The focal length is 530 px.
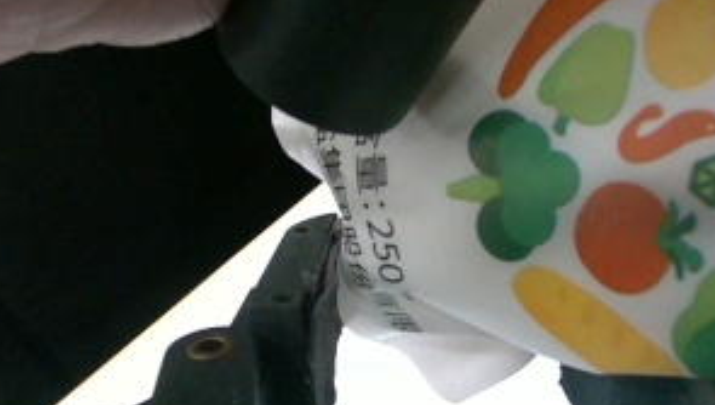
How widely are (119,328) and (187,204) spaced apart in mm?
244

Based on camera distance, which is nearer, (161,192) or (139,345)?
(139,345)

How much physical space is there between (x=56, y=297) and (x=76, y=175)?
0.663 feet

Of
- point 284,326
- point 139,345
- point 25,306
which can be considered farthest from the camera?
point 25,306

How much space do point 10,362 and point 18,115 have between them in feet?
1.293

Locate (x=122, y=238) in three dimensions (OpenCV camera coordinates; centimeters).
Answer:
(-40.6, 6.4, 94.3)

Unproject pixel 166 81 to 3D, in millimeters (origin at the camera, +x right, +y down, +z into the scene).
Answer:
(-345, -219, 994)

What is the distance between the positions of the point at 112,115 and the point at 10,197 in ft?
0.670

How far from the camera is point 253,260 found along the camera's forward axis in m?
0.455

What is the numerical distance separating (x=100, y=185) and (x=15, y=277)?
0.191 metres

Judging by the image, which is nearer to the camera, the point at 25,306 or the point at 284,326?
the point at 284,326

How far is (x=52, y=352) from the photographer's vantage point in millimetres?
889

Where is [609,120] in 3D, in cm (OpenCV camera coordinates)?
(3.0, -1.0, 6.2)

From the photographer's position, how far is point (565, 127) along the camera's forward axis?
6.4 cm

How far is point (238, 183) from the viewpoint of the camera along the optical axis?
3.455ft

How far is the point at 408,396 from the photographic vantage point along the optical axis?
0.261 metres

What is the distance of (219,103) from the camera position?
1.043m

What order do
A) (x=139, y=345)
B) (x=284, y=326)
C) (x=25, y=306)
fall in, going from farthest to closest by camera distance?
(x=25, y=306) → (x=139, y=345) → (x=284, y=326)

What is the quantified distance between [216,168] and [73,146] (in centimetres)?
23.7

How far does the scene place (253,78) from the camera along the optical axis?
0.270 feet

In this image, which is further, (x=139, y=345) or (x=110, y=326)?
(x=110, y=326)

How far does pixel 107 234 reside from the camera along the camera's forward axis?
93.2cm

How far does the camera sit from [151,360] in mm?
389
